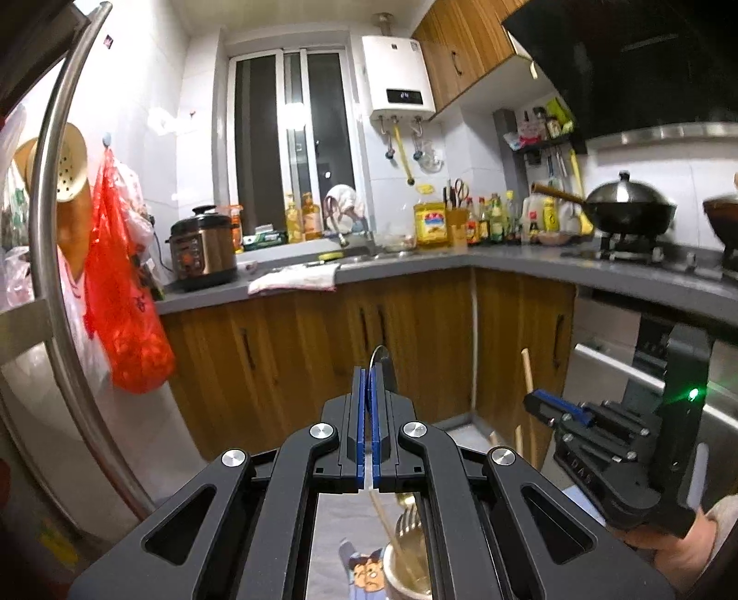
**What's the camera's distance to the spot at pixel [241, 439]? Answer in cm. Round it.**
That's 96 cm.

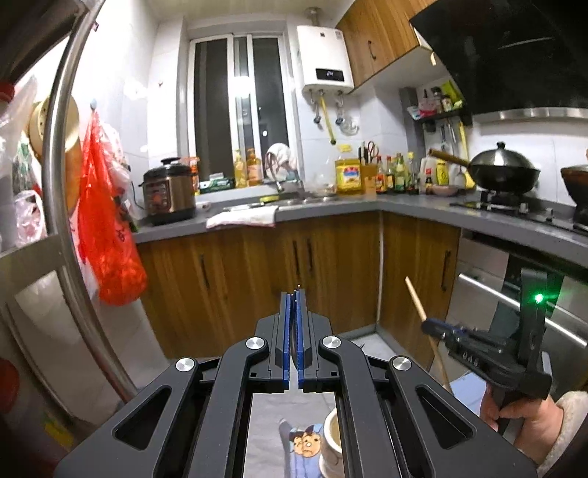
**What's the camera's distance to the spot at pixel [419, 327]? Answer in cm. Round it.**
That's 82 cm.

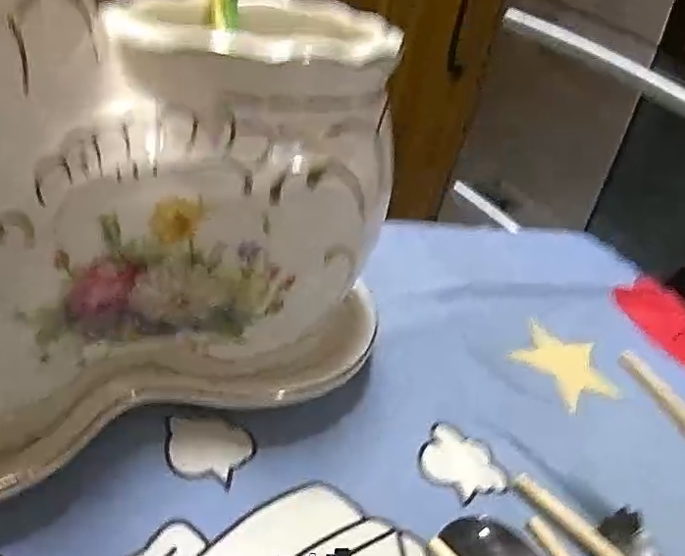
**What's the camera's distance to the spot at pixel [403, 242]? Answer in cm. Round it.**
That's 30 cm.

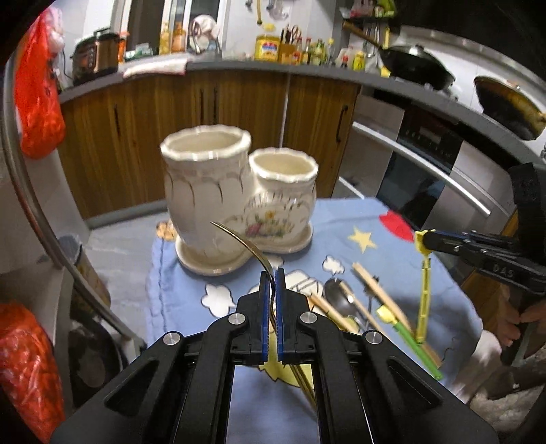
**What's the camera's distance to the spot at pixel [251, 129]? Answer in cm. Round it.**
That's 101 cm.

